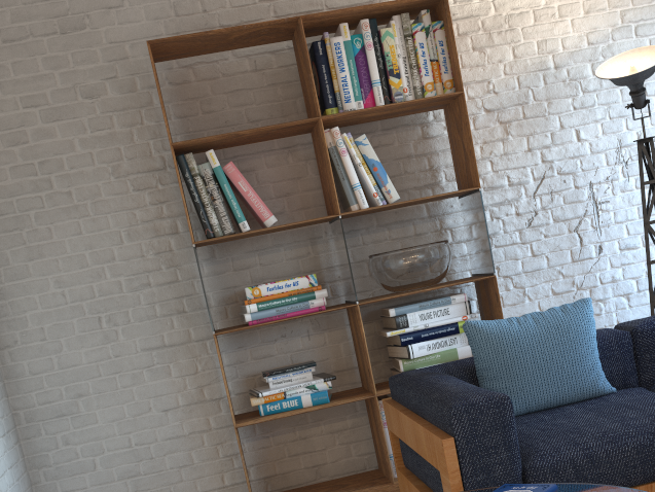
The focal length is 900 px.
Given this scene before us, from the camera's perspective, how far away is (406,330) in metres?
4.13

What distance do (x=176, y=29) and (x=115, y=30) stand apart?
0.90 ft

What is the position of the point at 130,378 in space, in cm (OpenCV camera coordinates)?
(-95, 64, 433)

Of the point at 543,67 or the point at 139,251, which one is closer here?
the point at 139,251

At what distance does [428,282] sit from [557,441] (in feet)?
4.72

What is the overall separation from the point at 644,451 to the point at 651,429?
100 mm

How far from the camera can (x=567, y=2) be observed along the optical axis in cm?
467

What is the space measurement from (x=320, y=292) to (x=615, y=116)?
71.5 inches

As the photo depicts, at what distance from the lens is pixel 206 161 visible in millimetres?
4423

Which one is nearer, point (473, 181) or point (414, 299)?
point (473, 181)

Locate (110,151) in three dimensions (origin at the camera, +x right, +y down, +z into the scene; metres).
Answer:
(-1.01, -0.42, 4.37)

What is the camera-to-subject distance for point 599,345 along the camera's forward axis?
357 centimetres

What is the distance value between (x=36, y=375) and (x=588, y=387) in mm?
2551

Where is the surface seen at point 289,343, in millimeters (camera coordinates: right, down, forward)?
(-189, 478, 4427)

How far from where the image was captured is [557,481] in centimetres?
270

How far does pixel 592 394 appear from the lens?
133 inches

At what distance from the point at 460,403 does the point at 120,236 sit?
2216 millimetres

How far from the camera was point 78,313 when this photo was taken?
431cm

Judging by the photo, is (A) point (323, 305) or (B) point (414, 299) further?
(B) point (414, 299)

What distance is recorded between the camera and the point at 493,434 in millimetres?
2678

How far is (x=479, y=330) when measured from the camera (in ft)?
11.2
